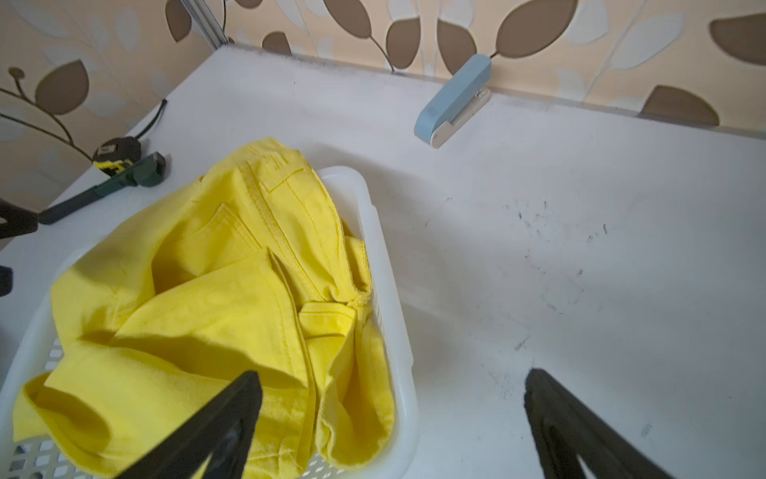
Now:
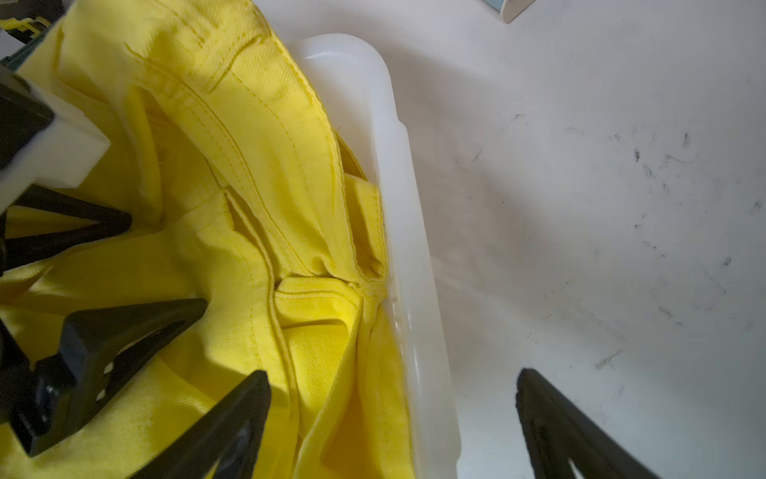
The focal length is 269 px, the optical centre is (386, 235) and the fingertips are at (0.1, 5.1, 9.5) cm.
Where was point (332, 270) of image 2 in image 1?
[336, 296]
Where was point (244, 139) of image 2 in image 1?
[283, 220]
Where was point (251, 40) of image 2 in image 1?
[300, 168]
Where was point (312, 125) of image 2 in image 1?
[325, 210]
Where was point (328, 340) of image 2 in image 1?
[334, 344]
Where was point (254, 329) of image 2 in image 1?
[286, 337]
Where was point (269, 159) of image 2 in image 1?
[300, 233]
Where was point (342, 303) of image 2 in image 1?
[342, 319]
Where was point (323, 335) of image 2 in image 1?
[330, 341]
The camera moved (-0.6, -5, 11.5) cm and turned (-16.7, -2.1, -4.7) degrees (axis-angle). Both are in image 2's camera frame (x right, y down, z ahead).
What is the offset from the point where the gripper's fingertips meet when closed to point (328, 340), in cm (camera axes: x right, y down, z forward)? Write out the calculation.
Match in image 1: (334, 344)
Lens distortion: small
Without the rotation = (334, 344) rotated by (16.7, 2.1, 4.7) degrees = (342, 256)
Disparity in y = 256 - 340 = -84 px
Pixels from centre = 256 - 235 = 21 px
Depth = (focal length × move down - pixels from centre × move ahead) / disparity = (269 × (-5) - 21 × 11.5) / (-84) = (-1345 - 241.5) / (-84) = -1586.5 / (-84) = 18.9 cm
Right of the camera ≈ -4.1 cm
Down from the camera ≈ 6.9 cm
Offset = (right, down, depth) - fingertips = (-4.1, 6.9, 18.9) - (0.1, 5.1, 9.5) = (-4.2, 1.8, 9.4) cm
Between the fingers? no
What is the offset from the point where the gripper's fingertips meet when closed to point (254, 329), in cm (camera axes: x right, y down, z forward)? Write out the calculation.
Match in image 1: (286, 337)
Lens distortion: small
Without the rotation = (286, 337) rotated by (16.7, 2.1, 4.7) degrees = (298, 246)
Disparity in y = 246 - 329 = -83 px
Pixels from centre = 246 - 235 = 11 px
Depth = (focal length × move down - pixels from centre × move ahead) / disparity = (269 × (-5) - 11 × 11.5) / (-83) = (-1345 - 126.5) / (-83) = -1471.5 / (-83) = 17.7 cm
Right of the camera ≈ -8.8 cm
Down from the camera ≈ 5.8 cm
Offset = (right, down, depth) - fingertips = (-8.8, 5.8, 17.7) - (0.1, 5.1, 9.5) = (-8.9, 0.7, 8.2) cm
Between the fingers? no
